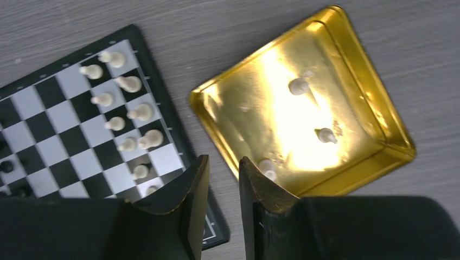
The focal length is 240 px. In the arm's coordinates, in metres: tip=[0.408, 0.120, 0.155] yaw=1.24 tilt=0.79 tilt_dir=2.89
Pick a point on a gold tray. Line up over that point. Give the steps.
Gold tray: pixel (262, 122)
Going straight down, the gripper lands at: (233, 138)
Gap right in the picture: about 0.036 m
Gap up in the picture: about 0.020 m
Picture right, in the arm's axes = (cos(yaw), sin(yaw)) = (cos(1.24), sin(1.24)) = (0.325, 0.946)
Picture up, in the arm's axes = (-sin(yaw), cos(yaw)) = (-0.946, 0.325)
Move = gap right * picture right + gap up * picture up = 0.036 * (0.325, 0.946) + 0.020 * (-0.946, 0.325) = (-0.007, 0.041) m
New position = tip + move = (0.408, 0.120) + (-0.007, 0.041) = (0.401, 0.161) m
Distance to move = sqrt((-0.007)^2 + 0.041^2) = 0.042 m
Lined up before the move (within 0.02 m)? 0.042 >= 0.02, so no
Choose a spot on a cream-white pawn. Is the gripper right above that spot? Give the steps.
Cream-white pawn: pixel (151, 140)
Going straight down, the gripper lands at: (233, 138)
Gap right in the picture: about -0.094 m
Gap up in the picture: about -0.001 m
Picture right, in the arm's axes = (cos(yaw), sin(yaw)) = (cos(1.24), sin(1.24)) = (0.325, 0.946)
Picture up, in the arm's axes = (-sin(yaw), cos(yaw)) = (-0.946, 0.325)
Move = gap right * picture right + gap up * picture up = -0.094 * (0.325, 0.946) + (-0.001) * (-0.946, 0.325) = (-0.030, -0.089) m
New position = tip + move = (0.408, 0.120) + (-0.030, -0.089) = (0.378, 0.031) m
Distance to move = sqrt((-0.030)^2 + (-0.089)^2) = 0.094 m
Lined up (within 0.02 m)? 0.094 >= 0.02, so no
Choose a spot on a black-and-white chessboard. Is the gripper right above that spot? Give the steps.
Black-and-white chessboard: pixel (59, 145)
Going straight down, the gripper lands at: (233, 138)
Gap right in the picture: about -0.211 m
Gap up in the picture: about -0.009 m
Picture right, in the arm's axes = (cos(yaw), sin(yaw)) = (cos(1.24), sin(1.24)) = (0.325, 0.946)
Picture up, in the arm's axes = (-sin(yaw), cos(yaw)) = (-0.946, 0.325)
Move = gap right * picture right + gap up * picture up = -0.211 * (0.325, 0.946) + (-0.009) * (-0.946, 0.325) = (-0.060, -0.203) m
New position = tip + move = (0.408, 0.120) + (-0.060, -0.203) = (0.348, -0.083) m
Distance to move = sqrt((-0.060)^2 + (-0.203)^2) = 0.212 m
Lined up (within 0.02 m)? 0.212 >= 0.02, so no
